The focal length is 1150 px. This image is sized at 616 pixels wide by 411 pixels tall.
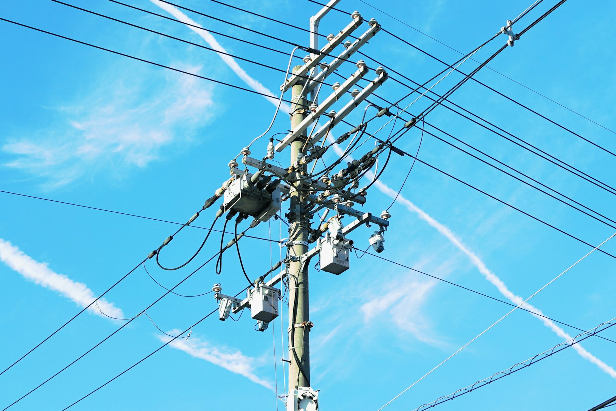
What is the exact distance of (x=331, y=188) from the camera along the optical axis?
18.1 meters

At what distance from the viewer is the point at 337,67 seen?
1857 centimetres

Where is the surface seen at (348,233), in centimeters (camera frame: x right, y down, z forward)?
(63, 44, 1807)

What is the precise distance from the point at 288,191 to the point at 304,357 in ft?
8.75

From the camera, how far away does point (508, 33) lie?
13772 millimetres

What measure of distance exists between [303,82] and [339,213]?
8.42ft

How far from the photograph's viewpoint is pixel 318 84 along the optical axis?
1906 cm

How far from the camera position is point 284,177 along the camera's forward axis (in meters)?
18.1

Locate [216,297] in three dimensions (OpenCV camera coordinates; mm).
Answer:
(-1473, 1472, 18393)

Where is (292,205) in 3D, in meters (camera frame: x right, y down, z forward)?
(-0.25, 0.00, 18.28)

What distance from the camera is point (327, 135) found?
60.6 ft

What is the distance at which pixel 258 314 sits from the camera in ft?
58.7

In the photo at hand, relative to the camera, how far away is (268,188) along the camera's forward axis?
18.0 metres

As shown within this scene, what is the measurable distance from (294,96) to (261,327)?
12.9 ft

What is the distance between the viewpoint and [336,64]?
60.7 feet
